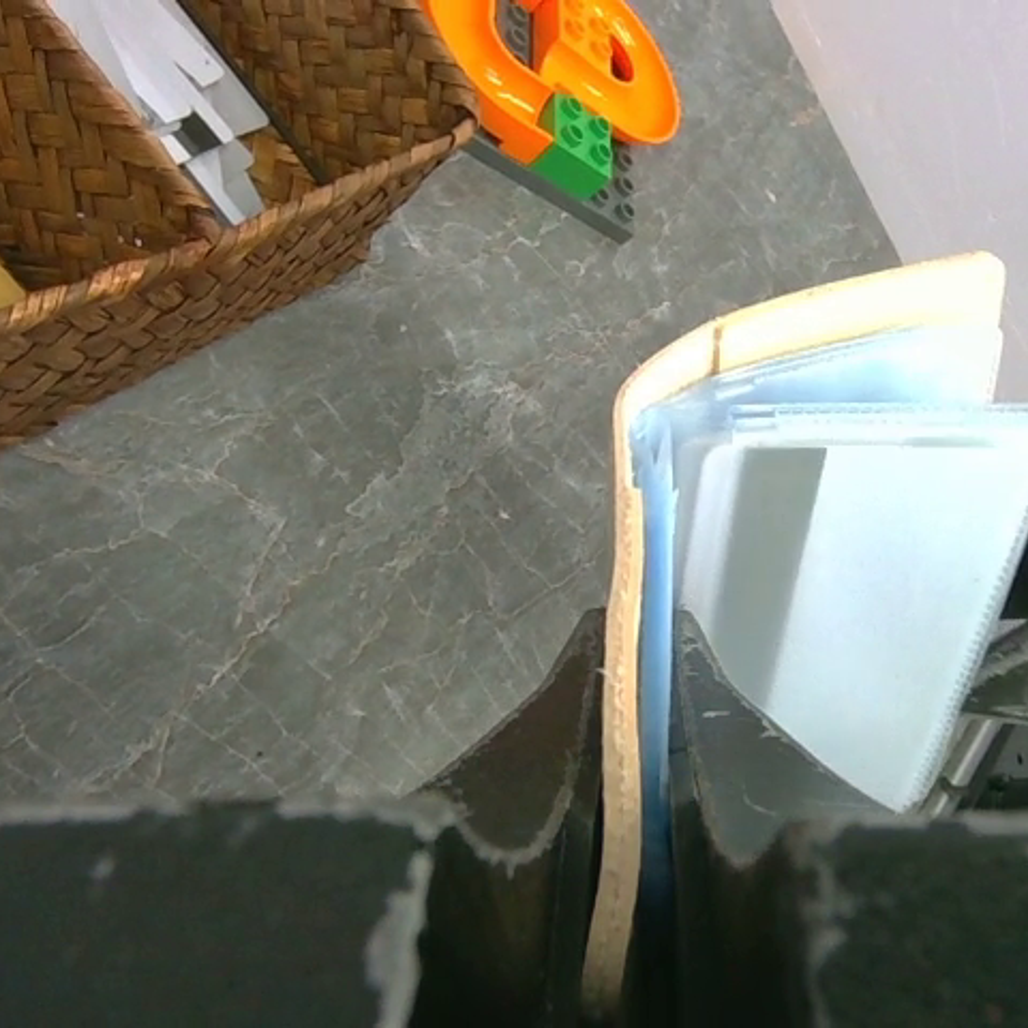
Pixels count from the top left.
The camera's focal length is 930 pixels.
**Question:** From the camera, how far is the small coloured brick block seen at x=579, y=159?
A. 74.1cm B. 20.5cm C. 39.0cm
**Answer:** C

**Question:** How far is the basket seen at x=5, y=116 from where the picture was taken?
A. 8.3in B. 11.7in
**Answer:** A

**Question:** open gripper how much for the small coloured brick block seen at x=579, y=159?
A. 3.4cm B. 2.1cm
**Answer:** A

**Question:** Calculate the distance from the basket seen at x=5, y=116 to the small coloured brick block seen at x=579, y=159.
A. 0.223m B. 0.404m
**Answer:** A

